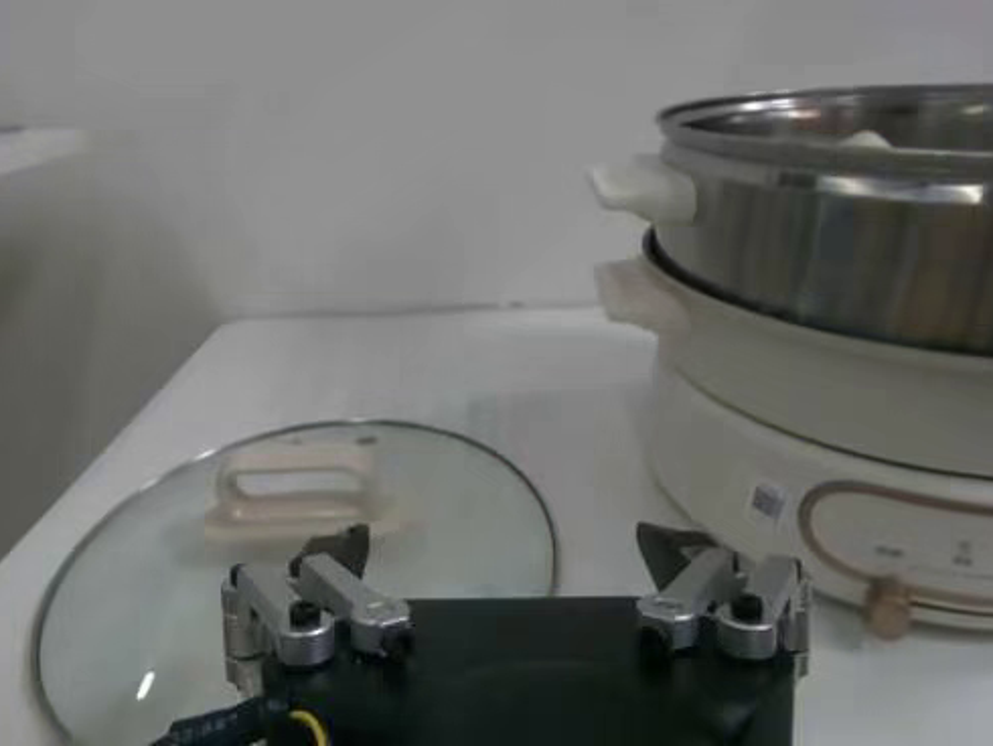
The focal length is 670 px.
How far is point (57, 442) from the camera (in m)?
0.81
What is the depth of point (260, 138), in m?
0.65
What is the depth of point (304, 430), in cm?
50.9
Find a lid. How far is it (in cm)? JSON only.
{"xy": [128, 667], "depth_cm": 32.1}
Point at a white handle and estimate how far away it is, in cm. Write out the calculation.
Location: (641, 187)
Edge pixels: (592, 188), (694, 188)
Apparent size = 694 - 592 = 102 px
Real size: about 4.9 cm
Depth = focal length * real size / apparent size = 670 * 4.9 / 102 = 32.2 cm
